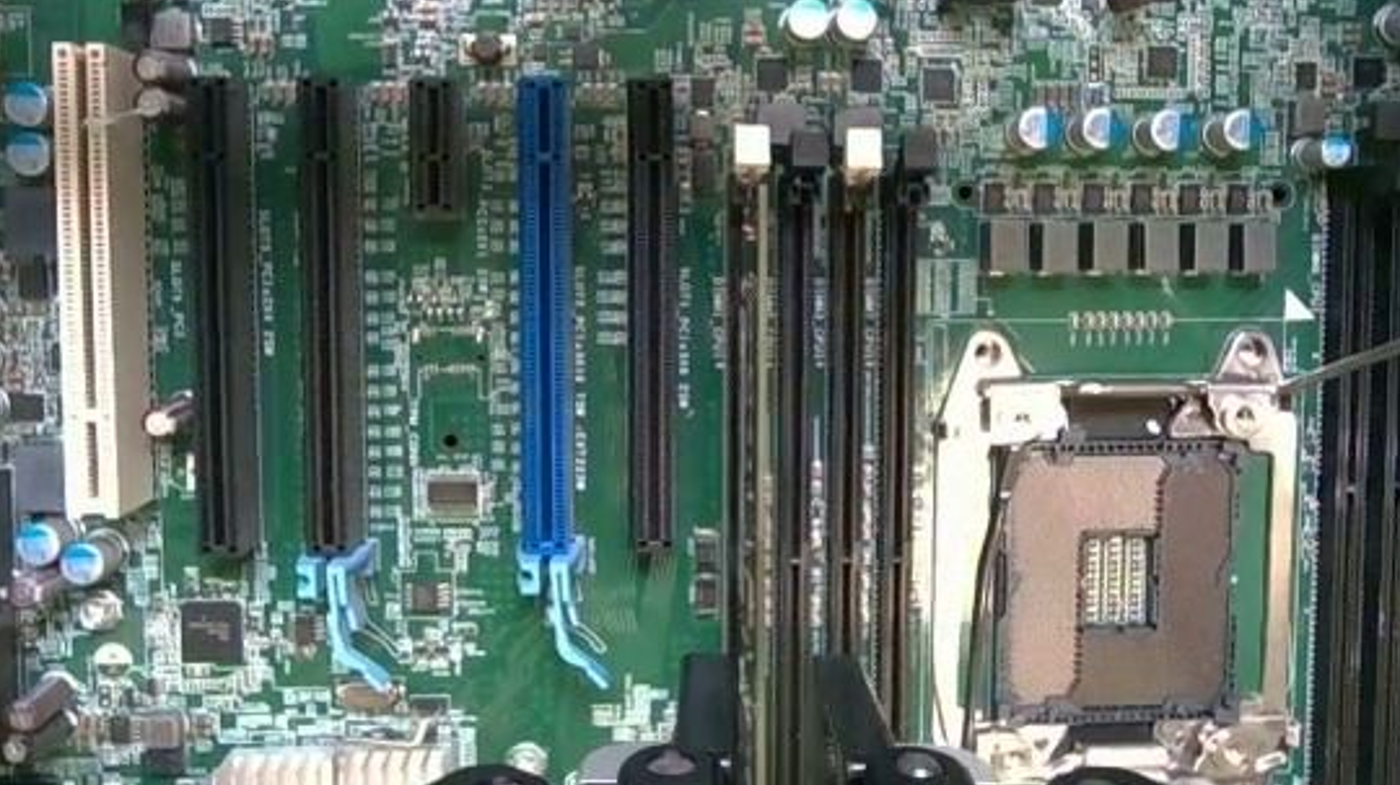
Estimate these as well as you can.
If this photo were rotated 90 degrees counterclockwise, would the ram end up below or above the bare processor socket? below
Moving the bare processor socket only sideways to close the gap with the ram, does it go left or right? left
